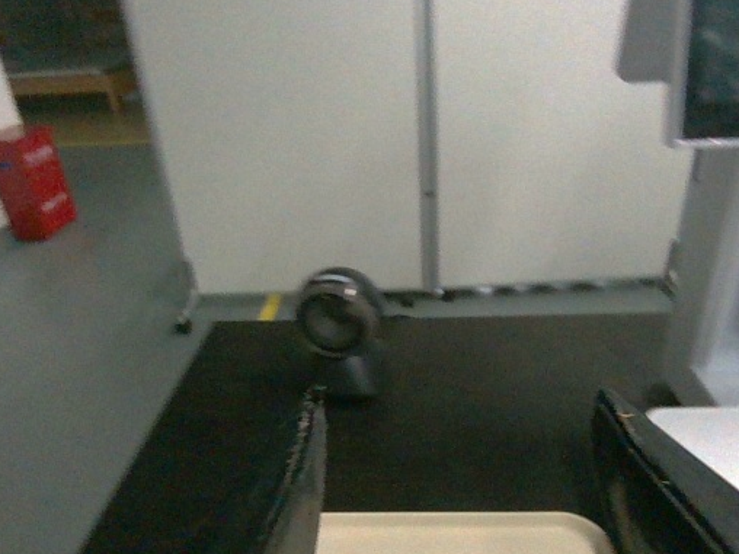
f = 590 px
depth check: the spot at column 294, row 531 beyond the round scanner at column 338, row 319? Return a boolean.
false
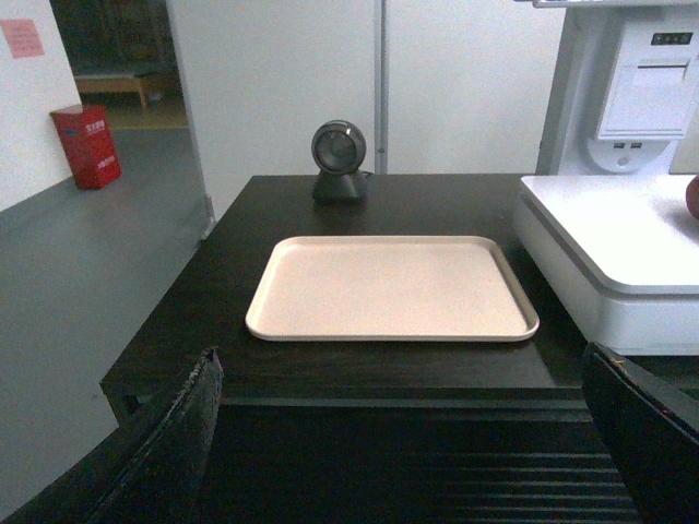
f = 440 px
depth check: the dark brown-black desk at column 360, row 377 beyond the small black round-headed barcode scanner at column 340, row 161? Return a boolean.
false
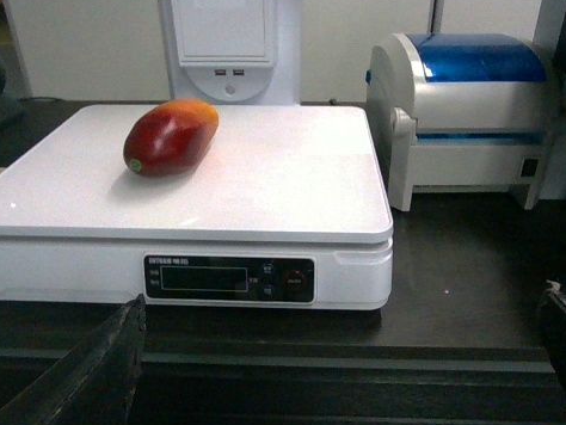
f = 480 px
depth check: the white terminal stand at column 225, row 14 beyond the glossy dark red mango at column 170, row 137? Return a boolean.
true
